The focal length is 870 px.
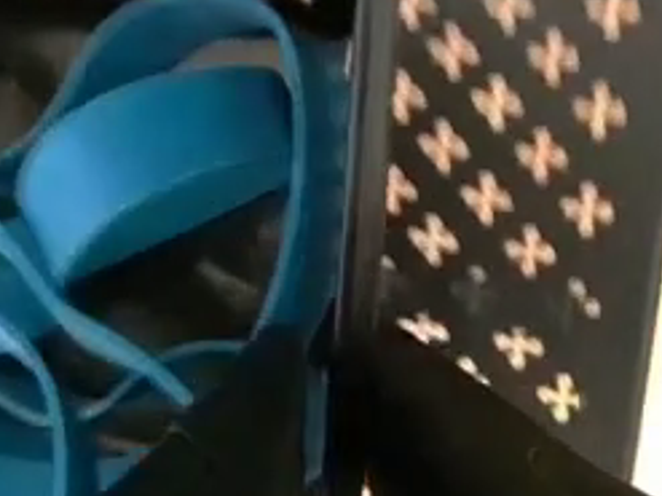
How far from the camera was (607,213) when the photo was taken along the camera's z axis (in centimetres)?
15.6

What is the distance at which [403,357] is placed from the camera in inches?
3.76

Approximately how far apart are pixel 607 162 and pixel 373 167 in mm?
67

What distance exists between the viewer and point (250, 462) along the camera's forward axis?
69 mm

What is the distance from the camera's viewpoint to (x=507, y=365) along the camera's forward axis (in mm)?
160

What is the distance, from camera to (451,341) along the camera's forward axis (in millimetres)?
161

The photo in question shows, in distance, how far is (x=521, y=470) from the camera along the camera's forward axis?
7.1cm

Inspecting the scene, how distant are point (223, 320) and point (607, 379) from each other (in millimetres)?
69

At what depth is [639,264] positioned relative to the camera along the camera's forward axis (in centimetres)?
15.6

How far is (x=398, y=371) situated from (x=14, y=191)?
0.085 metres

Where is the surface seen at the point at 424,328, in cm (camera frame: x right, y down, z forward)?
(1.7, 1.5, 16.4)

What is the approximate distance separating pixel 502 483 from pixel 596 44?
0.351 ft

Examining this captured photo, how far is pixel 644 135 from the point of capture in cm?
15.4

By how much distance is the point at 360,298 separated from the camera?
0.106 m

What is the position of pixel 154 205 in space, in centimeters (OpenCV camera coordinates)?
(-2.8, -0.7, 13.5)

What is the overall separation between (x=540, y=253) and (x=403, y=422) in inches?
3.16

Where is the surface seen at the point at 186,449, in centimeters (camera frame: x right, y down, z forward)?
(-1.2, 1.6, 7.1)
